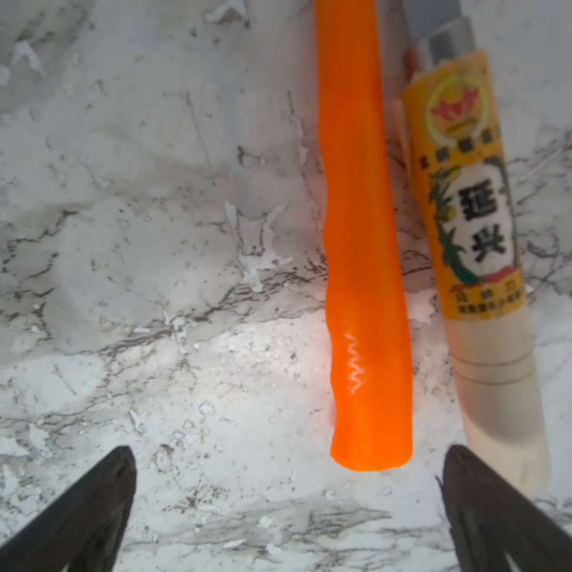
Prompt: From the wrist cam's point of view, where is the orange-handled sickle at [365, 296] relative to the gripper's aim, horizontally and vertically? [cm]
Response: Right 2.6 centimetres and up 3.8 centimetres.

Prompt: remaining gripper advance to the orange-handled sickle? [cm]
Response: 2.8 centimetres.

